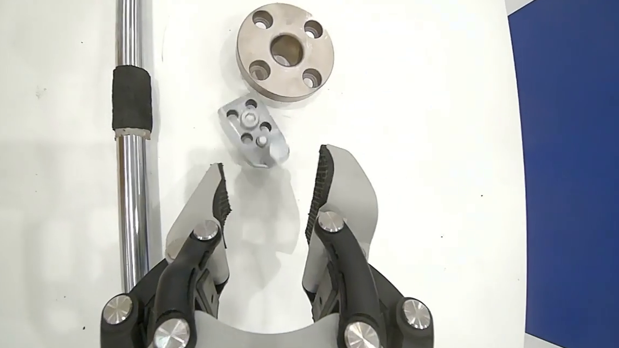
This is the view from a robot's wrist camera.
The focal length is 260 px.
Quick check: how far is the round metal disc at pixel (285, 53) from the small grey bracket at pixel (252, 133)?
50 mm
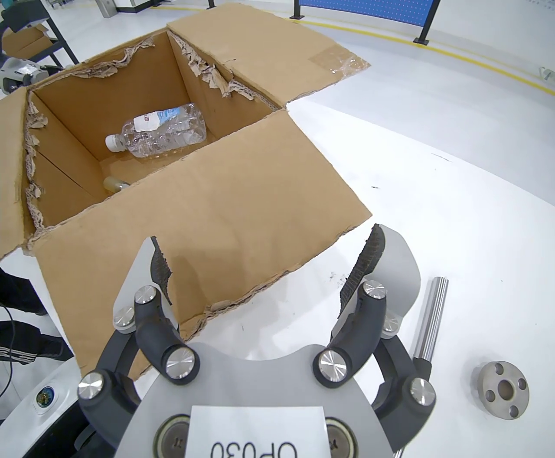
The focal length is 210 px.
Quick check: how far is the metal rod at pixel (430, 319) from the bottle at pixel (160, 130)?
477 mm
